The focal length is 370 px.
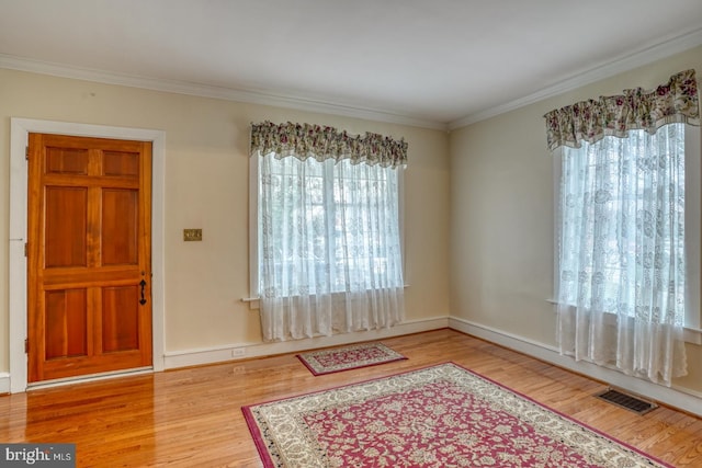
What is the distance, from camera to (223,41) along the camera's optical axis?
2.76m

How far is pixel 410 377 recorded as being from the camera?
3336 millimetres

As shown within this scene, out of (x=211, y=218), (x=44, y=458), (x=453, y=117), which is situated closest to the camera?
(x=44, y=458)

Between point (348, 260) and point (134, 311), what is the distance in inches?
84.5

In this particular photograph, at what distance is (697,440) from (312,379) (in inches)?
107

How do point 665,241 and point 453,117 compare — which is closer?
point 665,241

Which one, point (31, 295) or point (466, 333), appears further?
point (466, 333)

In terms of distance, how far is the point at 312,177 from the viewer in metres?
4.04

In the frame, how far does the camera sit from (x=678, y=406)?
9.03 ft

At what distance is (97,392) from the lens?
3043 millimetres

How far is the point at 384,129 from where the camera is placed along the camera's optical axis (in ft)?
14.9

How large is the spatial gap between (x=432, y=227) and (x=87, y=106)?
12.8 ft

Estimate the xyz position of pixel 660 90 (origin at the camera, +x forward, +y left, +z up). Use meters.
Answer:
(2.76, -2.28, 1.06)

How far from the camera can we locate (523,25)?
256 cm

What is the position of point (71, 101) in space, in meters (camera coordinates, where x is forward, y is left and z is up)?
(3.21, 2.40, 1.14)

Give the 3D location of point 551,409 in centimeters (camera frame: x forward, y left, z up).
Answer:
(274, -147, -129)

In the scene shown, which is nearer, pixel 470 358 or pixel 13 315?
pixel 13 315

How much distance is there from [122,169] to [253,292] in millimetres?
1666

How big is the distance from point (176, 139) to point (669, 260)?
4.21m

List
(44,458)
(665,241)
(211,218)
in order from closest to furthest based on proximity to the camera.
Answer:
1. (44,458)
2. (665,241)
3. (211,218)

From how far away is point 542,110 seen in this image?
3.77 meters

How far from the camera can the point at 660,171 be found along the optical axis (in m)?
2.77

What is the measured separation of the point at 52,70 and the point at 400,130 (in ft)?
11.4
